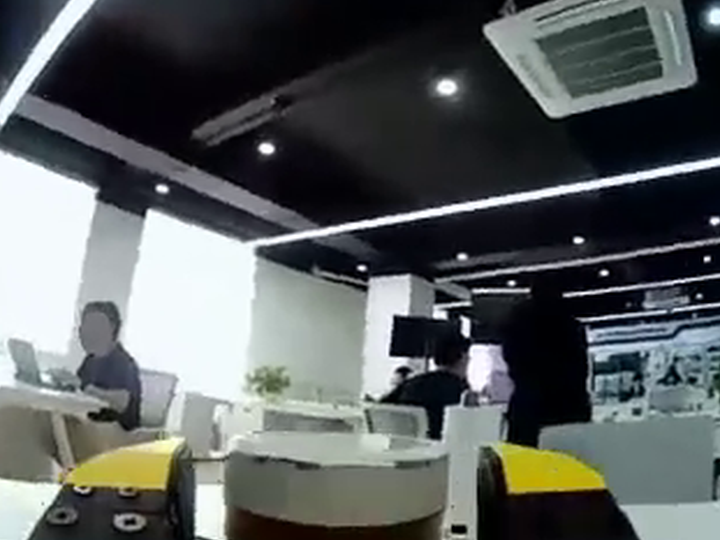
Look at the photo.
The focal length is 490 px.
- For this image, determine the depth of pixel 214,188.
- 462.7 cm
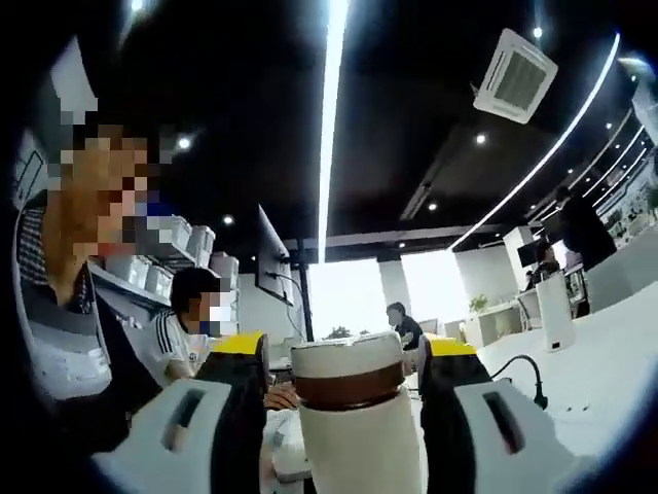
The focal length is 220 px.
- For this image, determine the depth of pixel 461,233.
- 462.0 cm
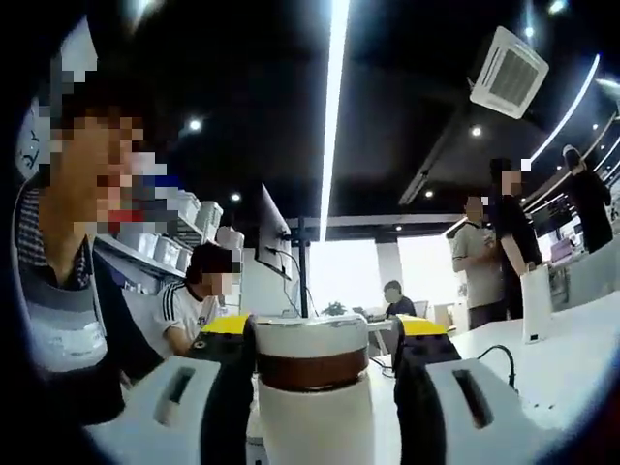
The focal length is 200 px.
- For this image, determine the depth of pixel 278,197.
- 346.1 cm
